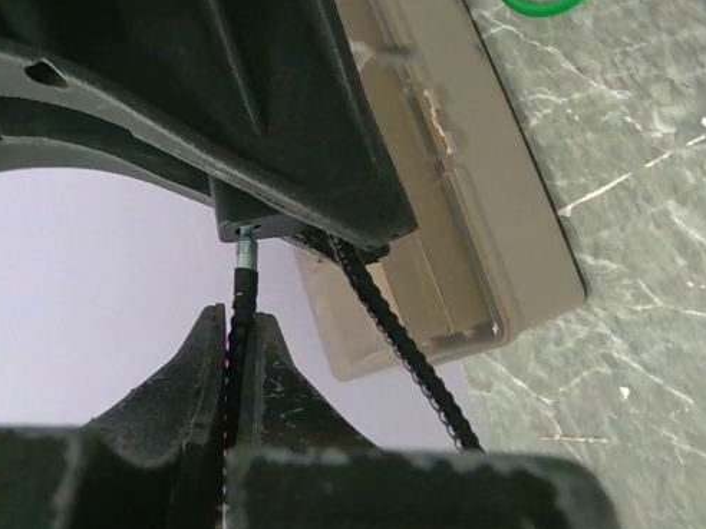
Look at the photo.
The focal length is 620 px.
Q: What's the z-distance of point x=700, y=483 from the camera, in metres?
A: 0.566 m
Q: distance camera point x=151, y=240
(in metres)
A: 0.773 m
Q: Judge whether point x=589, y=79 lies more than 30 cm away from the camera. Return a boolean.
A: True
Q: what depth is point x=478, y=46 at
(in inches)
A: 26.3 in
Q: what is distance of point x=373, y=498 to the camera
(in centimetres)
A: 3.3 cm
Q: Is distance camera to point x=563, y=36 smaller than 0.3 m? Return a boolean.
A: False
